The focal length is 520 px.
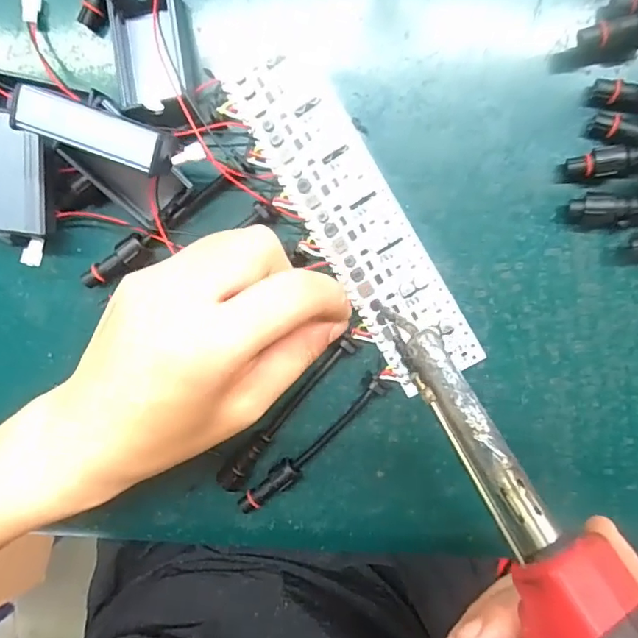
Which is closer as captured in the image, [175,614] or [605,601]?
[605,601]

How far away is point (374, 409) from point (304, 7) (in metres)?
0.187

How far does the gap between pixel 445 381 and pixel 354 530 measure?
0.372 ft

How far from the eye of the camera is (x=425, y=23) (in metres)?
0.226

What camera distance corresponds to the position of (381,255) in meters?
0.239

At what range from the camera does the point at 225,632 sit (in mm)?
307

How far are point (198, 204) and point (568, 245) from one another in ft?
0.564

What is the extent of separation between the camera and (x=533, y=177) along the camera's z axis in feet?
0.762

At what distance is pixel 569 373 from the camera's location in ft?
0.802

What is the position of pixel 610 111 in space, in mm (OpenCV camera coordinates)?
(126, -89, 223)

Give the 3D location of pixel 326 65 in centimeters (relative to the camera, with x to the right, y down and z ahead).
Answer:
(0.3, -11.3, 22.9)

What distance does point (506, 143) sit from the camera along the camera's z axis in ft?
0.759

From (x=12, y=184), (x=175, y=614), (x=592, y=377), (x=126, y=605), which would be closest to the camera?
(x=12, y=184)

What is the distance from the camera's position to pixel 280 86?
23.0 cm

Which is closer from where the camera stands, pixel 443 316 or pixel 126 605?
pixel 443 316

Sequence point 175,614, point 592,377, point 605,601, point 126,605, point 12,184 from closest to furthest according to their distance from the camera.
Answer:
point 605,601 < point 12,184 < point 592,377 < point 175,614 < point 126,605

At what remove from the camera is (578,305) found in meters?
0.239

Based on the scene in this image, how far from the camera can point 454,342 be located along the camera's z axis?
9.53 inches

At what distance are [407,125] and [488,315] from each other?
3.75 inches

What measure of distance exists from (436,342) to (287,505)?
0.123 metres

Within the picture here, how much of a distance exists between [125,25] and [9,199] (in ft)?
0.305

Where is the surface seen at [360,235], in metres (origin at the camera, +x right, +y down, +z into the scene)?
(0.019, -0.039, 0.238)
